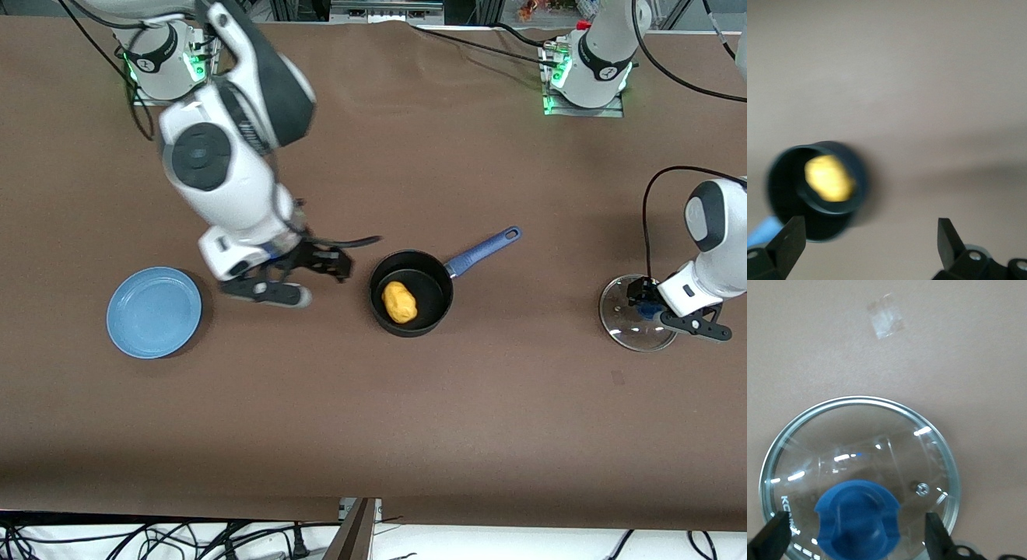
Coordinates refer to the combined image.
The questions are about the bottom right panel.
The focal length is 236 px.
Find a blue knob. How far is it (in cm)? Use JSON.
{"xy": [858, 522], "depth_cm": 16.1}
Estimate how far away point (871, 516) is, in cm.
16.1
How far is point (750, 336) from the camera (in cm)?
18.7
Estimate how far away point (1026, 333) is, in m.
0.19
